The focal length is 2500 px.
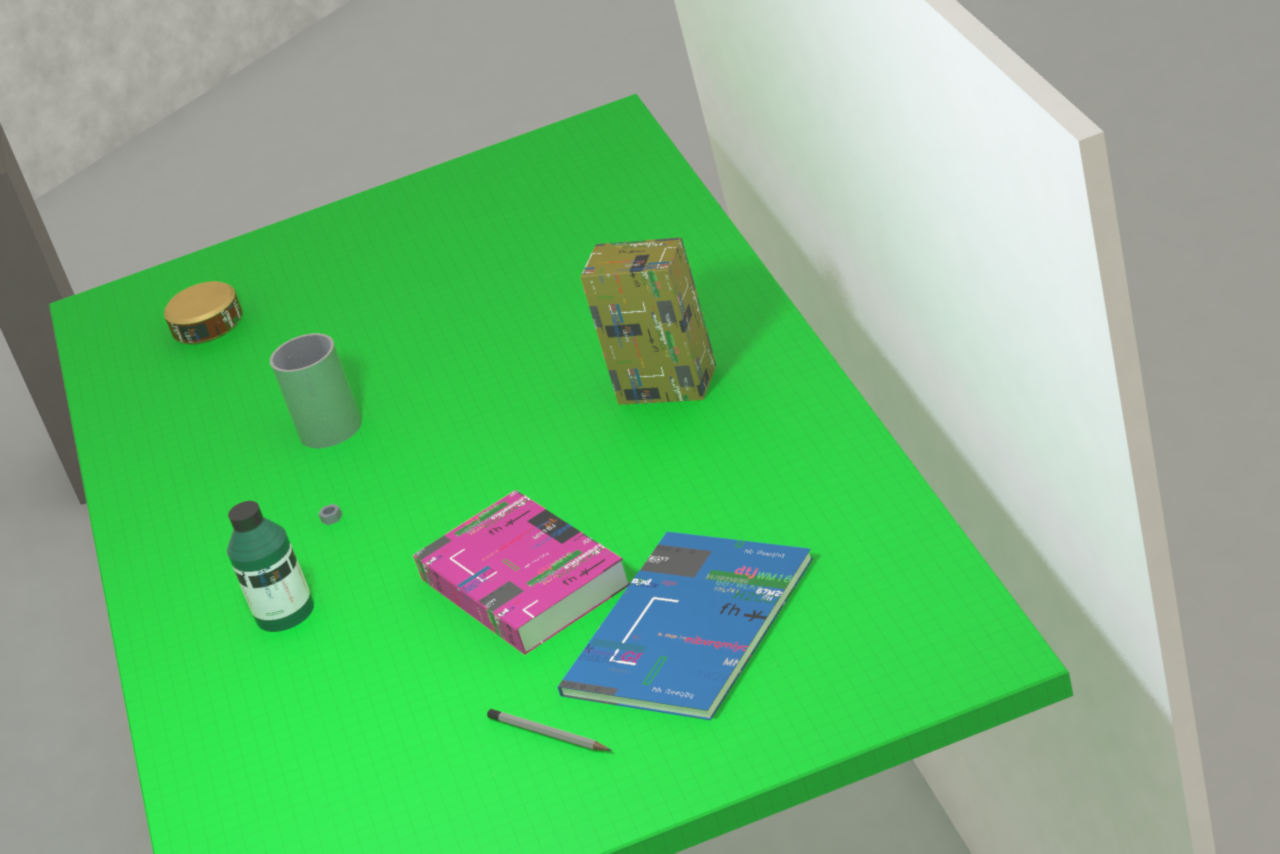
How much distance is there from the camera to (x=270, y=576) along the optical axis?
2.326 metres

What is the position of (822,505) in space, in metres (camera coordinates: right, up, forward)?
(0.169, -0.073, 2.318)

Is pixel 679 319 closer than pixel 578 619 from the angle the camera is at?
No

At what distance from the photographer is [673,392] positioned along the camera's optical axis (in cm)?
251.2

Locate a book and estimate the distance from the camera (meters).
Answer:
(521,571), 2.294 meters

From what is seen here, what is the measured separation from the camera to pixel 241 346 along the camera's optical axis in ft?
9.268

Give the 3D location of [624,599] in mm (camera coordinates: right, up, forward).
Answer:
(-14, -155, 2254)

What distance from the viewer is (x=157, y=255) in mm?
5157

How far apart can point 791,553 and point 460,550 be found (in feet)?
1.045

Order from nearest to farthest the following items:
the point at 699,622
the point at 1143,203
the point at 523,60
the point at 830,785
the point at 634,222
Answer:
the point at 830,785
the point at 699,622
the point at 634,222
the point at 1143,203
the point at 523,60

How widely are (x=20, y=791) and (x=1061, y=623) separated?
2.013 metres

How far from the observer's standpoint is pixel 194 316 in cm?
283.5

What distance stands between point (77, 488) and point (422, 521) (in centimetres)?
210.6

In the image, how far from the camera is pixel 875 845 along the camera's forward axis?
3273 mm

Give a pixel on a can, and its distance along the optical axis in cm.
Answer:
(203,313), 283.5 cm

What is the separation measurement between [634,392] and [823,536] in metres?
0.329

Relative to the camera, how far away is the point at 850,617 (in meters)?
2.175

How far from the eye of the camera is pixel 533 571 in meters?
2.289

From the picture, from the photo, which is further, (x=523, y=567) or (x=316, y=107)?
(x=316, y=107)
